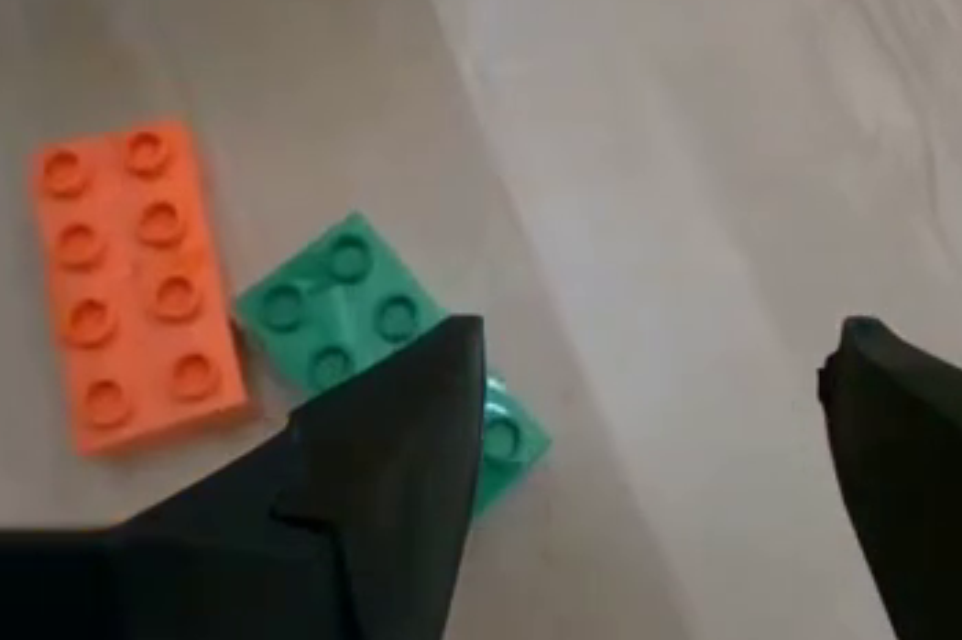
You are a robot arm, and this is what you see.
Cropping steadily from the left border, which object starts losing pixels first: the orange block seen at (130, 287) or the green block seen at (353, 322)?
The orange block
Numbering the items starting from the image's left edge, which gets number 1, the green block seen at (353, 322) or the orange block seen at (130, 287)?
The orange block
